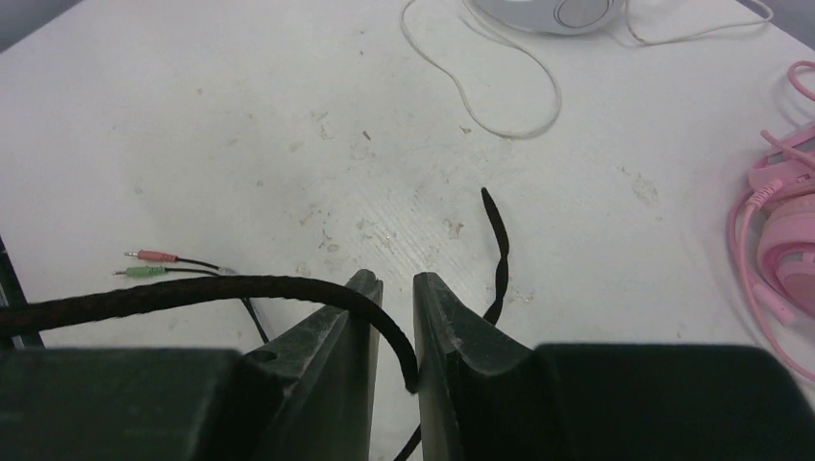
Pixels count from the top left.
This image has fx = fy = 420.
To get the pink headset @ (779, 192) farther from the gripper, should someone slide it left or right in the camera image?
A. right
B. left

A

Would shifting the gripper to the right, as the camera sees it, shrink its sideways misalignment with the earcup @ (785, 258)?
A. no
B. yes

B

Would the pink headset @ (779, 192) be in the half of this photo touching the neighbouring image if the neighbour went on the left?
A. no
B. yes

A

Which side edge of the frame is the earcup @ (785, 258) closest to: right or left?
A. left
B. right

B

